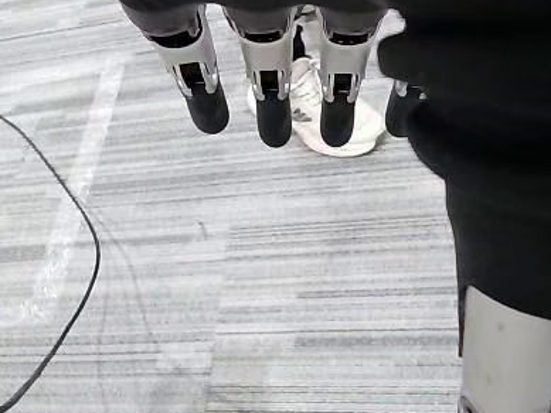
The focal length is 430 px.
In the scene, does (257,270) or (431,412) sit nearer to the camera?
(431,412)

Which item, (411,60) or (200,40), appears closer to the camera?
(411,60)

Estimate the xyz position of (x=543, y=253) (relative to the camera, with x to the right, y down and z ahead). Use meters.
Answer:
(0.044, 0.008, 0.066)

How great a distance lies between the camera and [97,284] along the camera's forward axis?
28.09 inches

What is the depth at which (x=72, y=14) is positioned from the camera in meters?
1.173

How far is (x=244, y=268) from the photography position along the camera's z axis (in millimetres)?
651

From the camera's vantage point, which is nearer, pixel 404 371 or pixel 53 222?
pixel 404 371

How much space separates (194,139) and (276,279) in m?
0.345

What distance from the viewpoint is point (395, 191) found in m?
0.649

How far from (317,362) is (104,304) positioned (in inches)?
14.01

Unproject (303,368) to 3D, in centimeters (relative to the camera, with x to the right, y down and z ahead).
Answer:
(3.7, 21.3, 54.4)

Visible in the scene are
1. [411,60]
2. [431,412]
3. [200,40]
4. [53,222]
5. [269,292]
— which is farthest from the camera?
[53,222]

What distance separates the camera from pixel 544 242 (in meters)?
0.065

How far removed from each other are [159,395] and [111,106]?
0.614m

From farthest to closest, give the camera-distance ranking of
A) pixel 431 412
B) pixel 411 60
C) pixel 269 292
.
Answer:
pixel 269 292
pixel 431 412
pixel 411 60

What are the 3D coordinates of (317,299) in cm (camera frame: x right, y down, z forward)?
(6.0, 13.1, 58.9)

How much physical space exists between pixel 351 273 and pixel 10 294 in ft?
1.885

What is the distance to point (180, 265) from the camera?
0.688 m

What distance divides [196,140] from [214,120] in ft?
2.198

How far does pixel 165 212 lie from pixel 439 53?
0.725 m

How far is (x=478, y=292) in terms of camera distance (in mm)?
80

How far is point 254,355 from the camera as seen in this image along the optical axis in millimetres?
572

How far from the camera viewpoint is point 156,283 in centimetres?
68.2
